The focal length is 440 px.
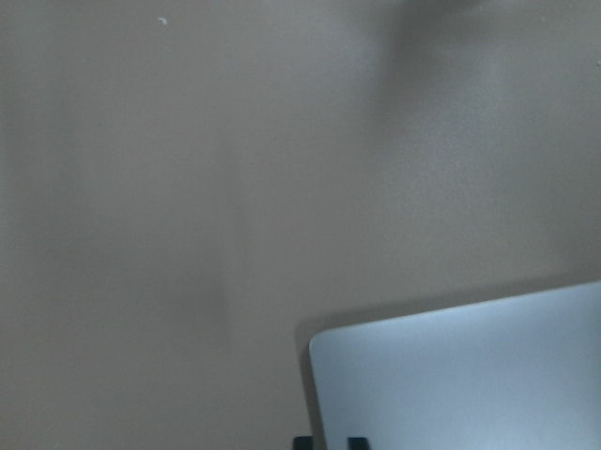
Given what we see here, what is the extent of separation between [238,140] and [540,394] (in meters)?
0.24

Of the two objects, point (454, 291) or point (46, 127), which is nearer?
point (454, 291)

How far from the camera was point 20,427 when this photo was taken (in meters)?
0.25

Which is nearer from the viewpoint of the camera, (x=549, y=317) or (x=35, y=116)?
(x=549, y=317)

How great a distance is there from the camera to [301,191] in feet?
0.93

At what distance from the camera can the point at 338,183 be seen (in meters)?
0.28

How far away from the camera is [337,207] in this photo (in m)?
0.28

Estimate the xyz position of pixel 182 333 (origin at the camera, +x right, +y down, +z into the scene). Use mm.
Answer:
(-70, 63, 260)

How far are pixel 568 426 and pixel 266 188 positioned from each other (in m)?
0.22

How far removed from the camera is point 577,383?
0.25 metres

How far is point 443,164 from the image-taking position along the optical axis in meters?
0.29

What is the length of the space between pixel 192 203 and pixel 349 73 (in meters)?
0.14

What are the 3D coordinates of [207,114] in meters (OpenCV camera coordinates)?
(-0.063, -0.076, 0.294)

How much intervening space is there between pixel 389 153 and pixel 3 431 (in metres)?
0.28

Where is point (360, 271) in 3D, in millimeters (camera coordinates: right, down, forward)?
(37, 27, 271)

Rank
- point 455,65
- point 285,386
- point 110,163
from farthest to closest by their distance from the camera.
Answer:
point 455,65, point 110,163, point 285,386

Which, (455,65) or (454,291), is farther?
(455,65)

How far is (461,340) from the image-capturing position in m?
0.25

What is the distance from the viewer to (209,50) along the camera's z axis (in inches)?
12.07

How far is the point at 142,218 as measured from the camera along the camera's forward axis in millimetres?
276

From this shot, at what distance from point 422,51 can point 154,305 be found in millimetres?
249

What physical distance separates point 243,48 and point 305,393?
23.3cm

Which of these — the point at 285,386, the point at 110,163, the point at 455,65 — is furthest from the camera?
the point at 455,65
